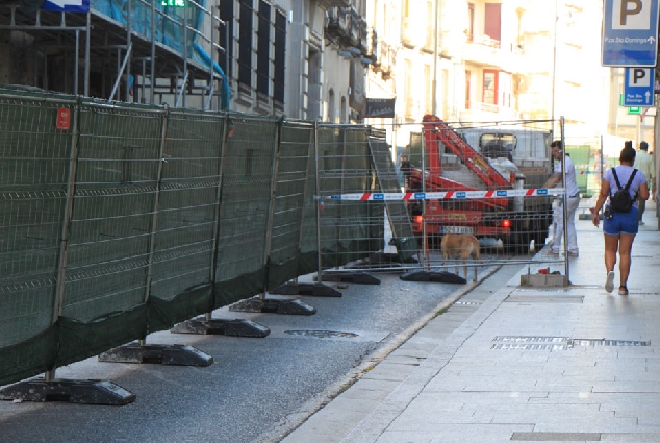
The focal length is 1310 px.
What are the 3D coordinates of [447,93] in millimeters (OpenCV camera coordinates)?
(6295, -6882, 70375)

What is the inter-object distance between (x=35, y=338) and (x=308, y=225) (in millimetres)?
7249

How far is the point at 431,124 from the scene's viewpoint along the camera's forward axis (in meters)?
16.8

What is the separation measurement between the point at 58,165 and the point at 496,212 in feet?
34.0

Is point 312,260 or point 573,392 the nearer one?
point 573,392

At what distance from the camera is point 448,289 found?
16000 mm

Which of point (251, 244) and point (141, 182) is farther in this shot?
point (251, 244)

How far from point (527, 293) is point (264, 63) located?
736 inches

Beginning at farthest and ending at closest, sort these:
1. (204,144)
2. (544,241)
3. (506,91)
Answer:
(506,91), (544,241), (204,144)

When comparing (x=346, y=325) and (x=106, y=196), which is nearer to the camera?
(x=106, y=196)

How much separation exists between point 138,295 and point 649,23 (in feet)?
30.5

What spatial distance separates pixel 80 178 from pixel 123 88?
630 inches

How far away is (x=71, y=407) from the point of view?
8023 millimetres

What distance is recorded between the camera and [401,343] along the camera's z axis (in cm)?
1121

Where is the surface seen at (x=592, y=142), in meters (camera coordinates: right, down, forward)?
(10.88, -3.27, 54.19)

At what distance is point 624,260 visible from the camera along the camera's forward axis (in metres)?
14.6

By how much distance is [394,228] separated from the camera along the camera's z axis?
673 inches

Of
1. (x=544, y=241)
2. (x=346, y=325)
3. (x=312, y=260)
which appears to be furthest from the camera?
(x=544, y=241)

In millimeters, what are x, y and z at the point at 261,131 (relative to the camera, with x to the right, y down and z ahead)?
(-638, -838, 12250)

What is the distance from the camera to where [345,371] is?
979 cm

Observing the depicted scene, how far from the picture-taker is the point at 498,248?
1778 centimetres

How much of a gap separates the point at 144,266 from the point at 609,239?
23.1 ft

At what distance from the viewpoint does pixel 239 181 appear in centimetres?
1160
